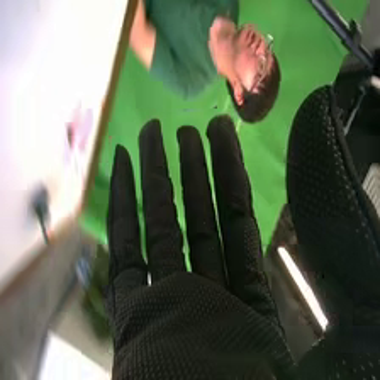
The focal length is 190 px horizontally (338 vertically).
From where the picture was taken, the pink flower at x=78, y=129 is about 0.32 m away.
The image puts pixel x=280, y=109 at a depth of 1.37 m.
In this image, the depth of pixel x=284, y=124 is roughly 1.39 m.
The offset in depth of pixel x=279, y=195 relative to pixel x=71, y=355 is -1.24 m.
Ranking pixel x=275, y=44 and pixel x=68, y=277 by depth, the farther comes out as pixel x=68, y=277.
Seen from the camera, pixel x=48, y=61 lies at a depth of 0.21 m.
